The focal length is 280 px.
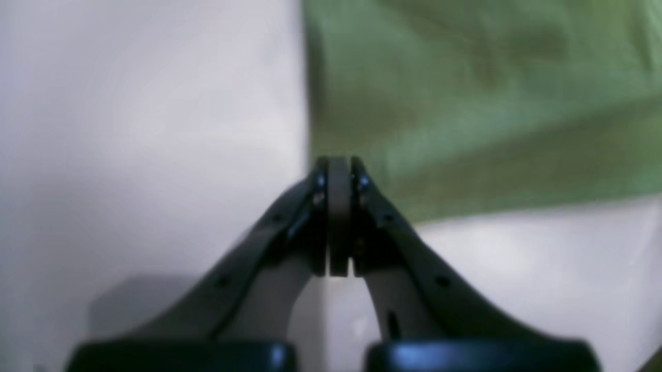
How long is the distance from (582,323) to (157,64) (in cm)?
27.4

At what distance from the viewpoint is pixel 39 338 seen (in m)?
0.11

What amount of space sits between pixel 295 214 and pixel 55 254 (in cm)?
10.4

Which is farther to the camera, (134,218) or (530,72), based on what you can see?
(530,72)

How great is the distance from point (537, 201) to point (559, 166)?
1.07 inches

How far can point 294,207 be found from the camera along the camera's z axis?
8.9 centimetres

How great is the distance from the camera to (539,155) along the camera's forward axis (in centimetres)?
16.7

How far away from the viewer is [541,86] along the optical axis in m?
0.17

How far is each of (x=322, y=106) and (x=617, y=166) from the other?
19.6cm

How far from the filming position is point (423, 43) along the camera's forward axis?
15.9cm

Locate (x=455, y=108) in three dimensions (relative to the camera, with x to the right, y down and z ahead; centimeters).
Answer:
(6.8, -4.6, 16.1)

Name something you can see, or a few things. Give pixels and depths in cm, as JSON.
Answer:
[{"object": "t-shirt", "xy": [465, 93], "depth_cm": 16.4}]

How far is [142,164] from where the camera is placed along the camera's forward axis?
0.12 m

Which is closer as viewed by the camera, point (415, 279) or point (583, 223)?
point (415, 279)

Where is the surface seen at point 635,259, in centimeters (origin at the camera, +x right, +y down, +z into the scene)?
(19.8, 4.6, 18.2)

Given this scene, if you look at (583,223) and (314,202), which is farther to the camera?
(583,223)

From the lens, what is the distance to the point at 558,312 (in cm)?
16.8

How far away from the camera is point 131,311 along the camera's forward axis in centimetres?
11.7
